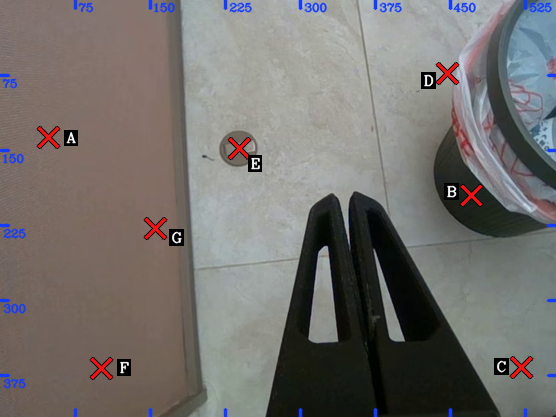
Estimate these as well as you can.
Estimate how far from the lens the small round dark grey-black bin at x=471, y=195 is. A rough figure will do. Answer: 559 millimeters
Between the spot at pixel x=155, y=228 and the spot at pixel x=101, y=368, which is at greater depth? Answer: the spot at pixel x=155, y=228
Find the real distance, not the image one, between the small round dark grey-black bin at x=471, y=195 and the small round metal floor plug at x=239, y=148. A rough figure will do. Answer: 357 millimeters
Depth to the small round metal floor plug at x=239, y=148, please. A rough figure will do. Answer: 713 millimeters
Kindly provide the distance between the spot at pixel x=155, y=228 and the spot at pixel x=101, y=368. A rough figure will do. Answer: 181 millimeters
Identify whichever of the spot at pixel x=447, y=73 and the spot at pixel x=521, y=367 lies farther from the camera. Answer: the spot at pixel x=447, y=73
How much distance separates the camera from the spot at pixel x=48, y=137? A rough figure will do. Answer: 375 millimeters
